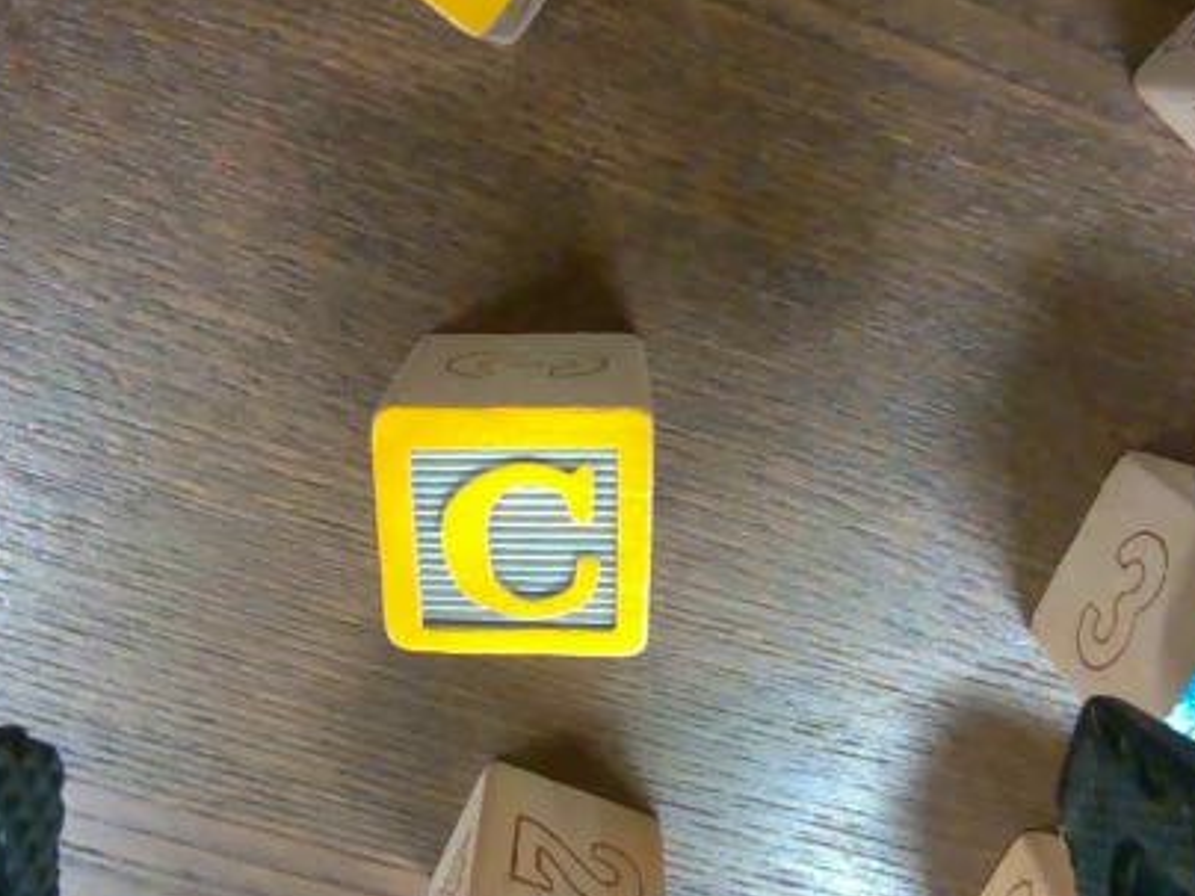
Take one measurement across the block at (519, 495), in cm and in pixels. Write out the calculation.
True size ~ 2.9 cm
Edge pixels: (377, 495), (649, 495)
Size in the image = 649 - 377 = 272 px
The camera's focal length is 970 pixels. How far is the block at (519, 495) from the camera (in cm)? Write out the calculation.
Depth = focal length * true size / size in the image = 970 * 2.9 / 272 = 10.3 cm
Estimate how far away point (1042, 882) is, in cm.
13.9
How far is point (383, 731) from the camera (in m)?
0.150
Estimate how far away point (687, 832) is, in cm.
15.3
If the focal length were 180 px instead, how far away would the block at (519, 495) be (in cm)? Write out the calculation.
Depth = focal length * true size / size in the image = 180 * 2.9 / 272 = 1.9 cm
